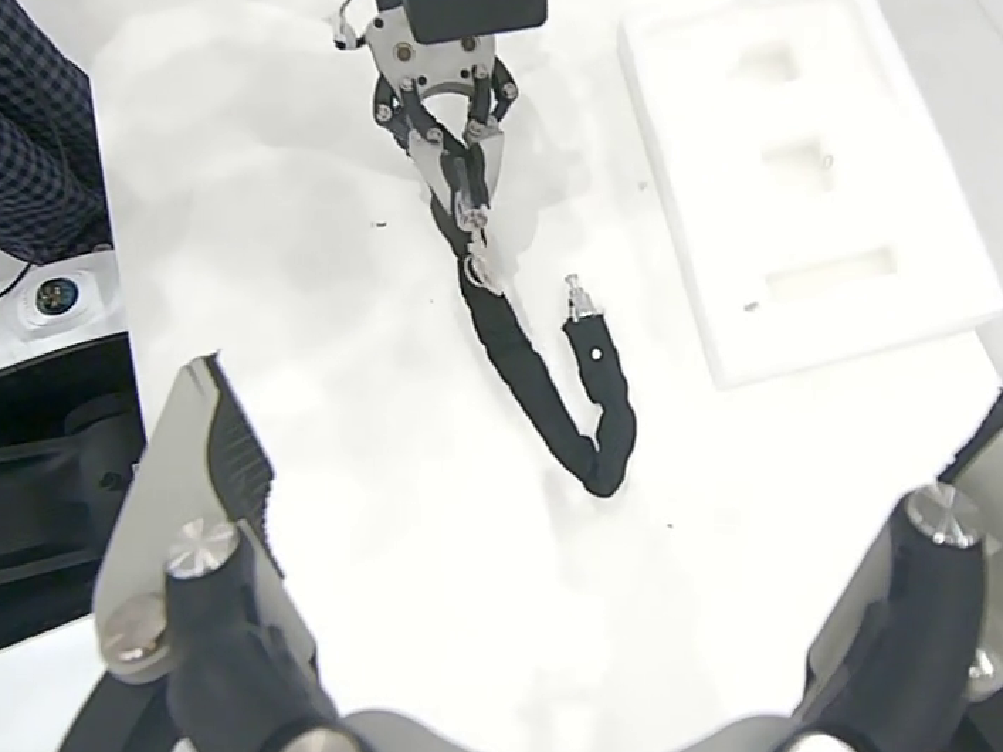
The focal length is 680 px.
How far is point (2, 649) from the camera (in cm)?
68.2
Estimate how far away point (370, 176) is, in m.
0.546
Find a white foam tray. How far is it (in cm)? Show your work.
Location: (822, 222)
Opposite edges: (665, 209), (937, 131)
Size in the image = sqrt((937 - 665)^2 + (209 - 131)^2) = 283 px
Real size: about 22.1 cm
Distance from the camera = focal length * real size / size in the image = 680 * 22.1 / 283 = 53.1 cm
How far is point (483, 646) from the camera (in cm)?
45.2
